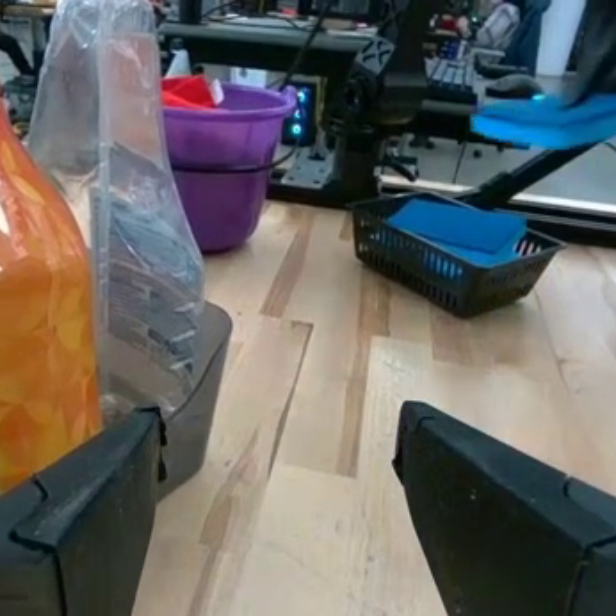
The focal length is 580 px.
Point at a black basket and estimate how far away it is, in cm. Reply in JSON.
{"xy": [467, 287], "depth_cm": 44.4}
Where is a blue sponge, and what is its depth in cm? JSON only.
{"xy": [538, 123], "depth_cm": 38.7}
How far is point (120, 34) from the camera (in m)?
0.220
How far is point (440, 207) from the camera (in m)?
0.530
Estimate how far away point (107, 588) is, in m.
0.073
